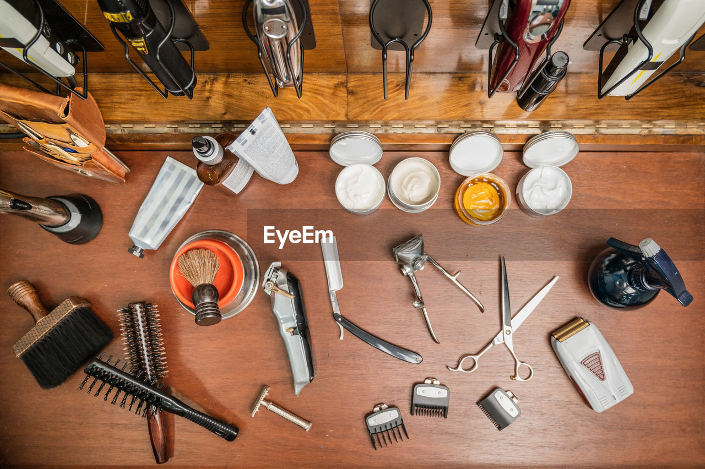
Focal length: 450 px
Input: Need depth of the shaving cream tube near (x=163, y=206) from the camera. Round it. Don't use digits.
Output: Fifty-seven centimetres
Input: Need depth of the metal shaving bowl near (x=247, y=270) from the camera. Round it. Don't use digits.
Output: Fifty-six centimetres
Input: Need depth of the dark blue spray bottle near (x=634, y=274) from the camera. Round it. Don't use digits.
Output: Fifty centimetres
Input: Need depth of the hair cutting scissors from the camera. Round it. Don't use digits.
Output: Fifty-four centimetres
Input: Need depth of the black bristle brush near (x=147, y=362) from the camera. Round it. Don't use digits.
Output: Fifty-four centimetres
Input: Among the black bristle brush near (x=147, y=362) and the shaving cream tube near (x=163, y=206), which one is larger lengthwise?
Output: The black bristle brush
